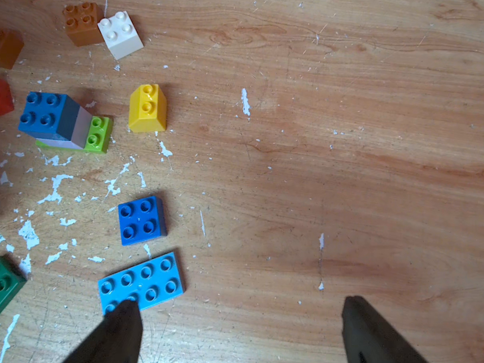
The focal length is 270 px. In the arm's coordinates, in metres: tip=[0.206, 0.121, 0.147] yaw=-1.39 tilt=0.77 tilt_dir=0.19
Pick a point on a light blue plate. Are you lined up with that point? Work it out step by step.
Light blue plate: at (142, 284)
Where the gripper would land if lowered vertically: (245, 276)
Offset right in the picture: about -0.082 m
Offset up in the picture: about -0.004 m
Picture right, in the arm's axes = (cos(yaw), sin(yaw)) = (cos(-1.39), sin(-1.39)) = (0.180, -0.984)
Picture up, in the arm's axes = (-sin(yaw), cos(yaw)) = (0.984, 0.180)
Move = offset right * picture right + offset up * picture up = -0.082 * (0.180, -0.984) + (-0.004) * (0.984, 0.180) = (-0.019, 0.080) m
New position = tip + move = (0.206, 0.121) + (-0.019, 0.080) = (0.187, 0.201) m
Distance to move = sqrt((-0.019)^2 + 0.080^2) = 0.082 m
Lined up (within 0.02 m)? 0.082 >= 0.02, so no
